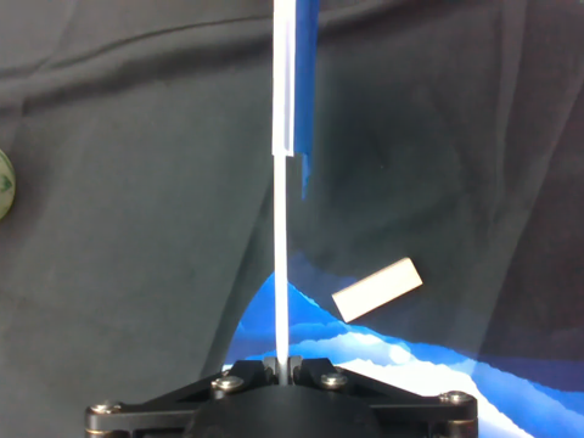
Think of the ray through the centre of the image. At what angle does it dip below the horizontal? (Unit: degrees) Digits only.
88
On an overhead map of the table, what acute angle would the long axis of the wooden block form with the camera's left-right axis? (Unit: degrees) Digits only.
26
